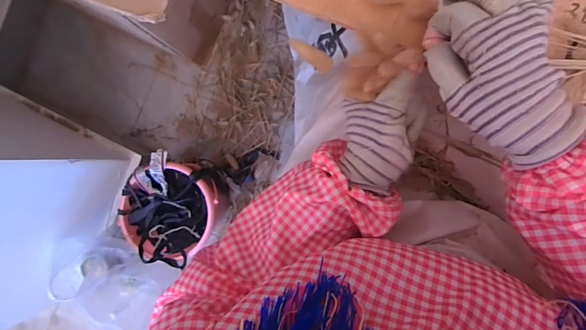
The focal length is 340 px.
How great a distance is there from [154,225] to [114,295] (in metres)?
0.234

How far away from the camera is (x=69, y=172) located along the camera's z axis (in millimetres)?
683

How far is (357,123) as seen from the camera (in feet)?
1.092

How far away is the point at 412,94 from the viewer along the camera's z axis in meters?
0.317

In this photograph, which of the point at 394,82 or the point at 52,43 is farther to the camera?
the point at 52,43

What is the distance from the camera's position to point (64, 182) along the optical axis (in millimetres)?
681

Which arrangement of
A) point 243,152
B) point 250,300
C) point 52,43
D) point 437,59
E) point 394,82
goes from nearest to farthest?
point 250,300 → point 437,59 → point 394,82 → point 243,152 → point 52,43

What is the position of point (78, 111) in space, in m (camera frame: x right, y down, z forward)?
(-0.619, -0.155, 0.967)

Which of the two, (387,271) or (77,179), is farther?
(77,179)

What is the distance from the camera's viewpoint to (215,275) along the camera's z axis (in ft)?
1.087

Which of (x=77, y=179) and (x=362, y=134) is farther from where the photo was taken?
(x=77, y=179)

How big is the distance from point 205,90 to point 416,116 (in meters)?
0.727

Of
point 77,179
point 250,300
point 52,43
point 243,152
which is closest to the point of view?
point 250,300

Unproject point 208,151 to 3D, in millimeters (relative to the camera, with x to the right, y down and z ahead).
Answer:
(-245, -40, 984)

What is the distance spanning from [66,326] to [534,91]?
131.2cm

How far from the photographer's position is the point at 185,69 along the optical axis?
0.953 m

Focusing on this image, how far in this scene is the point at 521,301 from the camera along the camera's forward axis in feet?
0.906

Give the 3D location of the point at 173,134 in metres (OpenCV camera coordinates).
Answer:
(-0.338, -0.087, 0.962)

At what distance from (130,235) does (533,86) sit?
0.786m

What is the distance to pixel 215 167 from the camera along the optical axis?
0.936m

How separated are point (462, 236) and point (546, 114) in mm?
179

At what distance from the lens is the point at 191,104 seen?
95.5 cm

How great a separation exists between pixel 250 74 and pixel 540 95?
0.782 m
